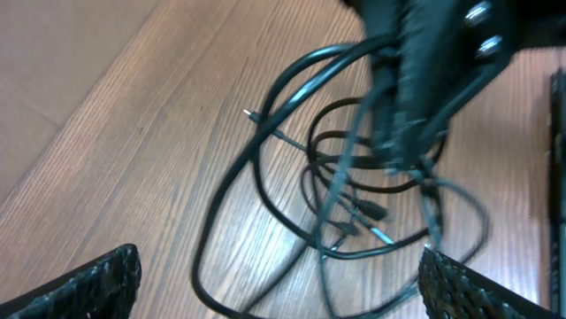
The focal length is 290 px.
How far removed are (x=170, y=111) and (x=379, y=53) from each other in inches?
17.50

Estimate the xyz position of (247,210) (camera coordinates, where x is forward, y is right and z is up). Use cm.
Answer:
(40.5, -5.2, -7.1)

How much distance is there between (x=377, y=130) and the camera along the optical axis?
0.121 m

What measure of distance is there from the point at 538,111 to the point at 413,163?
45.2 cm

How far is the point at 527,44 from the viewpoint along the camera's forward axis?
0.413 feet

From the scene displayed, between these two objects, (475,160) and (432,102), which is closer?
(432,102)

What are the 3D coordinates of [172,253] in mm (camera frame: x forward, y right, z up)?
(389, -151, -127)

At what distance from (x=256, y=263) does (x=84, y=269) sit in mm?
318

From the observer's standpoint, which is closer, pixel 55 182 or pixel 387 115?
pixel 387 115

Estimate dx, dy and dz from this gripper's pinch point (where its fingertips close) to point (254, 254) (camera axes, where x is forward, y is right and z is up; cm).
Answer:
(28.3, -3.8, -9.1)

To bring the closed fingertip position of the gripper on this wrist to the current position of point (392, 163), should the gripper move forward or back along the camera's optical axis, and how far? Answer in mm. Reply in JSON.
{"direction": "forward", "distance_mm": 22}

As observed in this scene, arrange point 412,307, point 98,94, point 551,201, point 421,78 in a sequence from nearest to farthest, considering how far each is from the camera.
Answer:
point 421,78 < point 412,307 < point 551,201 < point 98,94

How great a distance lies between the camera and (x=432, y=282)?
88 millimetres

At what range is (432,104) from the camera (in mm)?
118

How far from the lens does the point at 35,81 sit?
17.57 inches

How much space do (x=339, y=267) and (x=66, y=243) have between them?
385 millimetres

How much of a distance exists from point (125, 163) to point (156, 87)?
0.152m

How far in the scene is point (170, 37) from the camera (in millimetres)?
570

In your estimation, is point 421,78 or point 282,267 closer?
point 421,78

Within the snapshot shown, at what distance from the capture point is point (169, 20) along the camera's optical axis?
59.3 centimetres

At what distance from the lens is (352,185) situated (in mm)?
402

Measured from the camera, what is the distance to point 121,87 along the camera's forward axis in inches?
20.75

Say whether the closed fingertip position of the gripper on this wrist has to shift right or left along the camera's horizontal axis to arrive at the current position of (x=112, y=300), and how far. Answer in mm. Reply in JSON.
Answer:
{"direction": "left", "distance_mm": 47}

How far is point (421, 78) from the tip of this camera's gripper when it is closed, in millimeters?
84

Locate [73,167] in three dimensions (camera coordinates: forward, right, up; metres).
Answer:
(0.462, -0.341, -0.013)

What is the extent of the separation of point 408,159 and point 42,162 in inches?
22.62

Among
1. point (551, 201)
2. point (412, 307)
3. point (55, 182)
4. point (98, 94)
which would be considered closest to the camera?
point (412, 307)
